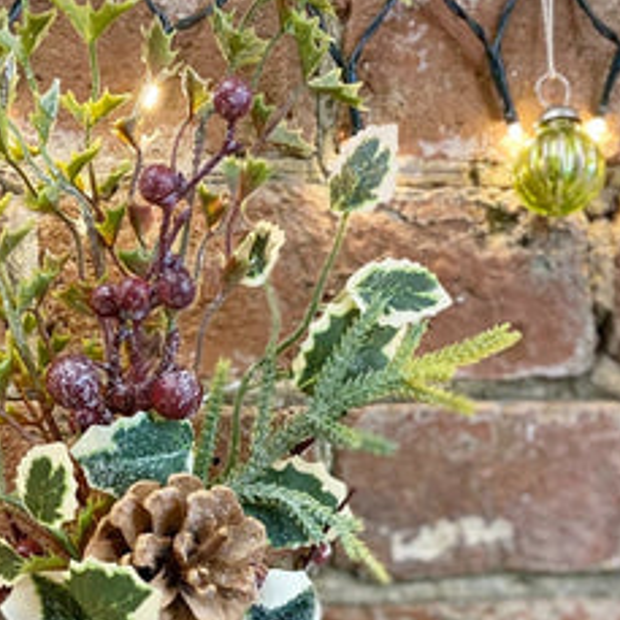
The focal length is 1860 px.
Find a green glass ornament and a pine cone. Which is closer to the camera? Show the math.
Green glass ornament: at (559, 166), depth ≈ 64.8 cm
Pine cone: at (188, 559), depth ≈ 54.9 cm
Comparison: 54.9 < 64.8
Answer: pine cone
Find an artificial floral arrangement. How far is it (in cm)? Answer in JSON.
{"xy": [177, 521], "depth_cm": 55.1}
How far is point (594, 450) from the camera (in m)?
0.702
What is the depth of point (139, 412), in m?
0.563
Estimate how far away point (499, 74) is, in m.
0.680
